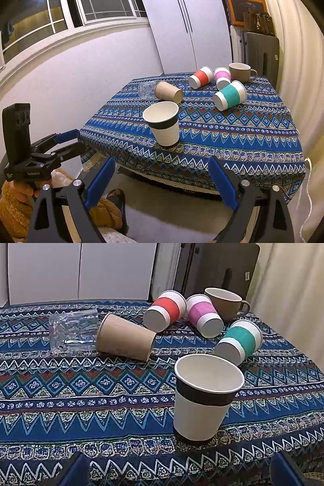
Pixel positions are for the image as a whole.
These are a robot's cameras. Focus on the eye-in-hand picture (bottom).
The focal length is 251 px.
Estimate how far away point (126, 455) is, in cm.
26.1
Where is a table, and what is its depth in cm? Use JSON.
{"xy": [18, 408], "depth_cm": 27.6}
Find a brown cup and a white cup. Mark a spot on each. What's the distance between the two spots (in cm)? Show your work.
Brown cup: pixel (123, 337), depth ≈ 37.5 cm
White cup: pixel (204, 395), depth ≈ 23.8 cm
Gap in the image plane ≈ 14.0 cm
Depth gap = 37.5 - 23.8 = 13.7 cm
Straight-line distance = √(gap in the image plane² + depth gap²) = √(14.0² + 13.7²) = 19.6 cm
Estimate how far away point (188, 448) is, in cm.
28.7
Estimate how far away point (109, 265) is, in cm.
143.7
